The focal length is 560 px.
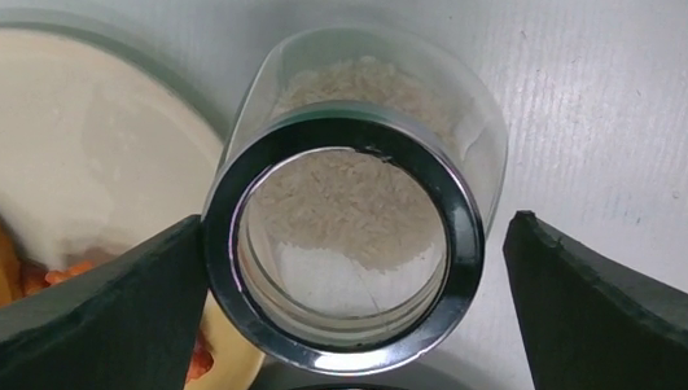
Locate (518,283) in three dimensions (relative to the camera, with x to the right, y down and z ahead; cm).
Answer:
(4.2, 2.1, 13.4)

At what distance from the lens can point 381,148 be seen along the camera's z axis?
0.13 meters

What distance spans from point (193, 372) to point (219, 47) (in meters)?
0.14

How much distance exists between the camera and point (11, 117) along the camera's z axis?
237 mm

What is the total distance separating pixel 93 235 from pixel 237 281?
13.8 cm

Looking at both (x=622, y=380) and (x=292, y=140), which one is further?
(x=292, y=140)

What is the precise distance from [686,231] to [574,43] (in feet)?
0.31

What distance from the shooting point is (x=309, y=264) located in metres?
0.24

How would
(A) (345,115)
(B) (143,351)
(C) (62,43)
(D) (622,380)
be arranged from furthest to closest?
(C) (62,43) → (A) (345,115) → (B) (143,351) → (D) (622,380)

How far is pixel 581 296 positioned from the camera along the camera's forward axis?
0.10m

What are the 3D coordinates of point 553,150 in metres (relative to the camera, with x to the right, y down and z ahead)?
(0.087, -0.018, 0.227)

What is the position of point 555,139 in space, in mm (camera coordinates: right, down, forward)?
(87, -23, 225)

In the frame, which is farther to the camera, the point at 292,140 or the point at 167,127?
the point at 167,127

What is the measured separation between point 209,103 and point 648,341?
195 millimetres

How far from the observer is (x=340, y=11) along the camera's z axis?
0.22 metres

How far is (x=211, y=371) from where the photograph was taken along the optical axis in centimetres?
26.1

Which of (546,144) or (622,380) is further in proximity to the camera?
(546,144)

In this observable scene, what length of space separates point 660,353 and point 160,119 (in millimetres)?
204

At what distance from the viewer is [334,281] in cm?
23.8

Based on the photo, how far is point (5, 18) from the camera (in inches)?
9.08

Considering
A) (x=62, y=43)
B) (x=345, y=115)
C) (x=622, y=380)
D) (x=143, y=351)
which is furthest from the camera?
(x=62, y=43)

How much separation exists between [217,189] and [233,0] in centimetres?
11.7

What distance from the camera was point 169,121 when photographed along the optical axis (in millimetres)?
231
